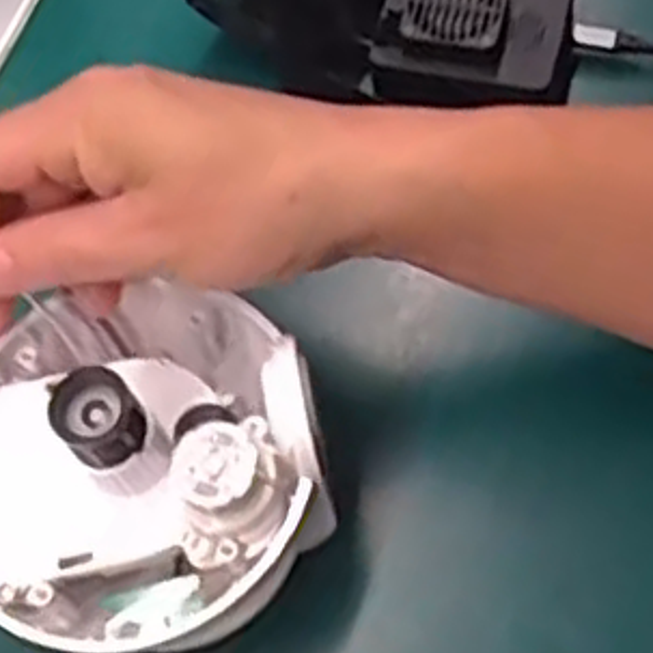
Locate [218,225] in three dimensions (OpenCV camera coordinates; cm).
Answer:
(-3.1, -2.9, 35.3)

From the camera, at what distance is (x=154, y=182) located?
349 millimetres

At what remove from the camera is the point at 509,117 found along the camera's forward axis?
0.366 metres

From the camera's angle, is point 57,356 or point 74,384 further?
point 57,356

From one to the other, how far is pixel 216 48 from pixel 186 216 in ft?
0.590

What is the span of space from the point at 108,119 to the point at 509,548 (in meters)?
0.212

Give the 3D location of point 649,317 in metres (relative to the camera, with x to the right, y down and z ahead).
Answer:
(0.102, -0.003, 0.387)

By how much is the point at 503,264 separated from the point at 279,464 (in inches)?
3.58

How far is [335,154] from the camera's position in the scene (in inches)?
13.72

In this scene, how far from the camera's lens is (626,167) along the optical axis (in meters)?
0.363

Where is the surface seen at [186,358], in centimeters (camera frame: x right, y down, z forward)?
(-4.8, 1.0, 43.1)

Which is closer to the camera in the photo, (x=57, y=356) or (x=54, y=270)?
(x=54, y=270)

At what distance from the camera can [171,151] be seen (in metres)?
0.344

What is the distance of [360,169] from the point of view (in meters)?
0.350

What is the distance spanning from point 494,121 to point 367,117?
3.8cm

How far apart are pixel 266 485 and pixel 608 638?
142mm

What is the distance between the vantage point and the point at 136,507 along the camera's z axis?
39.0cm

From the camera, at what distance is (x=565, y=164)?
362 mm

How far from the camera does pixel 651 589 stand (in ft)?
1.418

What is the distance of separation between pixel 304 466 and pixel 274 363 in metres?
0.032
